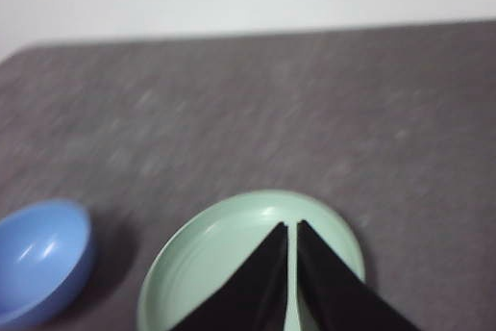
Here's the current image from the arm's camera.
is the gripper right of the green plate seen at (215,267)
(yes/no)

yes

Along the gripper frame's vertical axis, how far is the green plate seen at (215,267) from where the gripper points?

0.205 m down

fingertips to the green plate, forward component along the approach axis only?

~0.244 m

